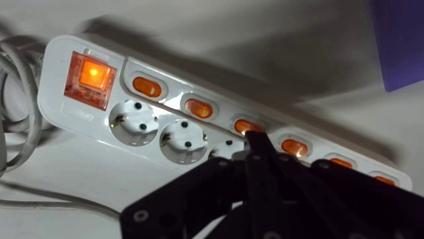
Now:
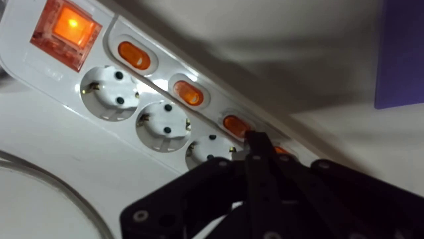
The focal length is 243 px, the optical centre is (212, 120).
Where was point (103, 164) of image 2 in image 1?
[147, 189]
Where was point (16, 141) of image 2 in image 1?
[73, 183]
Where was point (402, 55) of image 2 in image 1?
[400, 37]
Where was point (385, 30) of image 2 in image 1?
[377, 19]
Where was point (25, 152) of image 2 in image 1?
[82, 191]
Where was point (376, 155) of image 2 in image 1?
[400, 135]
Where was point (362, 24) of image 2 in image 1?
[353, 19]
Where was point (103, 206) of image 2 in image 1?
hidden
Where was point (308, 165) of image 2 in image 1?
on the gripper
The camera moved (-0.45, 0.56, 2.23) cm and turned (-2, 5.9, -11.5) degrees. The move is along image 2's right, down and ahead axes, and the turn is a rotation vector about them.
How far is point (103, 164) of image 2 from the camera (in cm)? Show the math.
Same point in image 1: (147, 189)
Lens distortion: small
Without the rotation = (147, 189) rotated by (2, -5.9, 11.5) degrees = (108, 165)
Disparity in x = 108 - 103 = 5 px, too small to triangulate
Estimated depth ~ 23.0 cm
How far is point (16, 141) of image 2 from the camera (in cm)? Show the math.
Same point in image 1: (73, 183)
Lens distortion: small
Without the rotation = (73, 183) rotated by (2, -5.9, 11.5) degrees = (29, 145)
Disparity in x = 29 - 16 = 13 px
Pixels from centre = 29 - 212 = -183 px
Depth = (focal length * move right - pixels from centre * move ahead) / disparity = (243 * (-0.45) - (-183) * 2.23) / 13 = (-109.35 - (-408.09)) / 13 = 298.74 / 13 = 23.0 cm
